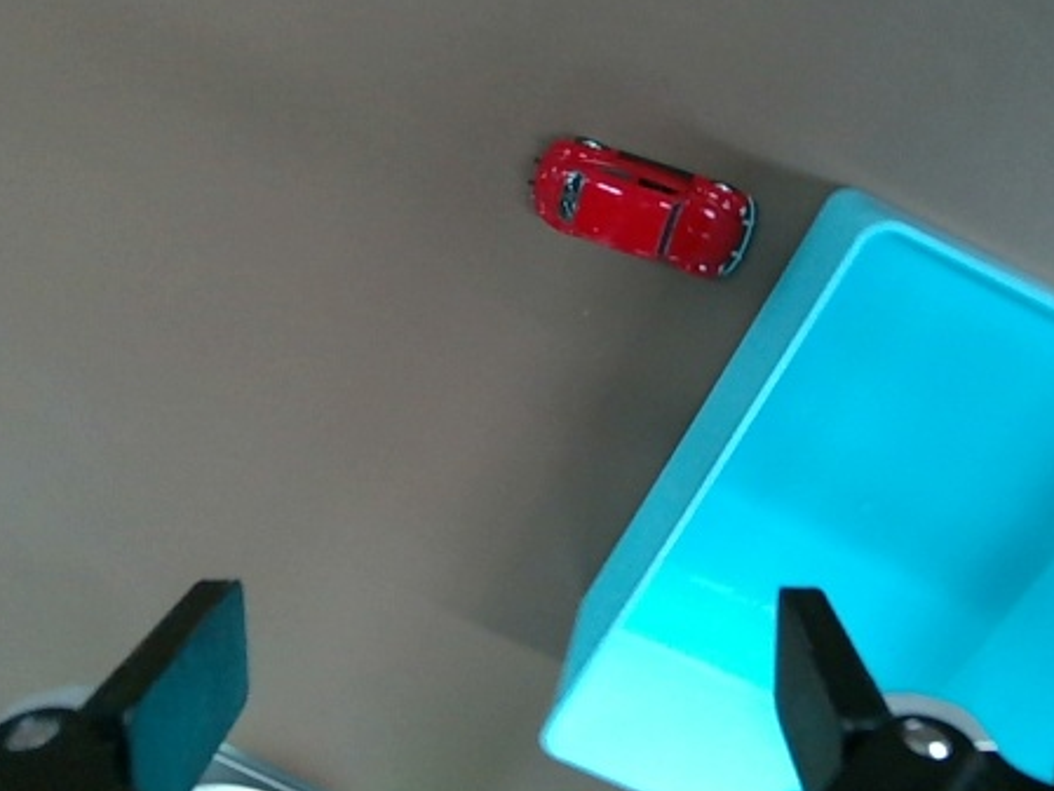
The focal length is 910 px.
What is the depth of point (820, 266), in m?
0.34
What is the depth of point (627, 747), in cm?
41.3
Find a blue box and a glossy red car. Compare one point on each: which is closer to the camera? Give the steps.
Blue box: pixel (1034, 508), depth ≈ 45.4 cm
Glossy red car: pixel (644, 207), depth ≈ 38.1 cm
Compare the depths: 38.1 < 45.4
Closer to the camera: glossy red car
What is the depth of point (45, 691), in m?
0.56
